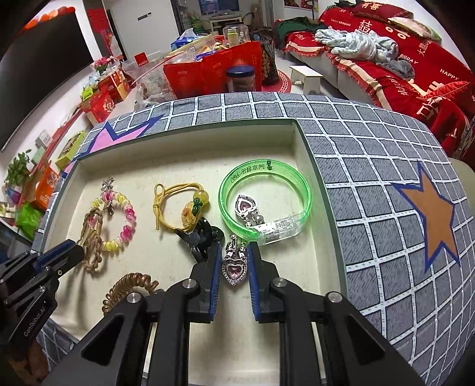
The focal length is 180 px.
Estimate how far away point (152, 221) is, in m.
0.156
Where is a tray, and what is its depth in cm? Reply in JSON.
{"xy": [184, 139], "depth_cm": 17.6}
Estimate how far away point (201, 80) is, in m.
0.471
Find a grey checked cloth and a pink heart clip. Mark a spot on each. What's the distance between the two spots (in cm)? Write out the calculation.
Grey checked cloth: pixel (371, 166), depth ≈ 16.2 cm
Pink heart clip: pixel (234, 270), depth ≈ 12.2 cm
Offset in the image plane ≈ 18.0 cm
Depth offset = 16.2 - 12.2 = 4.0 cm
Distance = √(offset in the image plane² + depth offset²) = √(18.0² + 4.0²) = 18.4 cm
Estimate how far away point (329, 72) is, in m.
1.013
